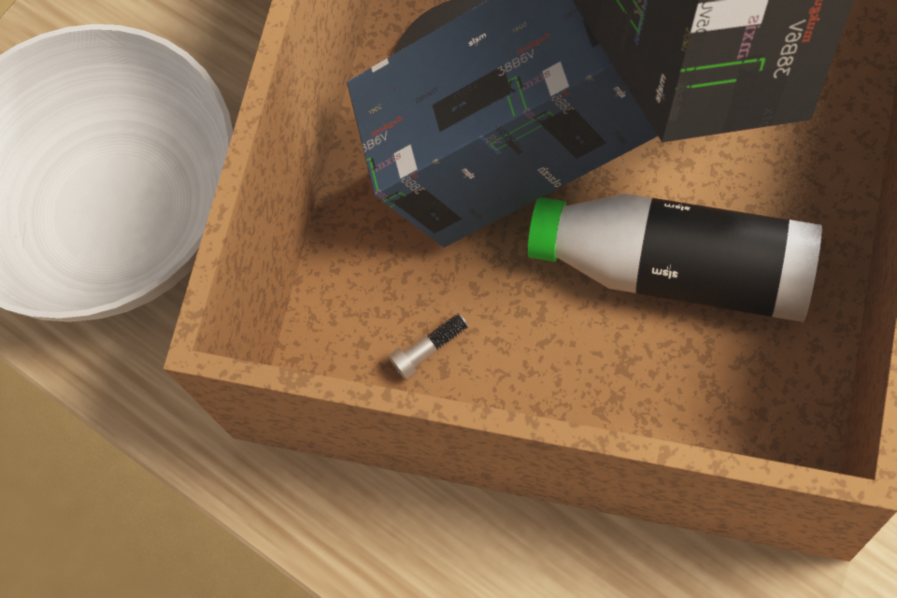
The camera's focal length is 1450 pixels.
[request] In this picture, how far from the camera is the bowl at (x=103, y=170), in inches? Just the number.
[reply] 30.4
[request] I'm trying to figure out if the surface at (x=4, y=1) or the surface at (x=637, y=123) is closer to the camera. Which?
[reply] surface at (x=637, y=123)
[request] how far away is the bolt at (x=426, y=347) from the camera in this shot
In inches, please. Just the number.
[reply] 27.9
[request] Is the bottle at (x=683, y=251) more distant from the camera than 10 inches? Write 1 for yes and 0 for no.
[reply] 1
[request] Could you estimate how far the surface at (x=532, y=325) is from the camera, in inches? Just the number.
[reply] 28.3
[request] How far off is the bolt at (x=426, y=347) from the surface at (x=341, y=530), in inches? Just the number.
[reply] 3.8
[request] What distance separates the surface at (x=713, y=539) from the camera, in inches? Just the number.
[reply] 26.7
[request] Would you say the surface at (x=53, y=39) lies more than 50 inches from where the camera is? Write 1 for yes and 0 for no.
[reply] 0
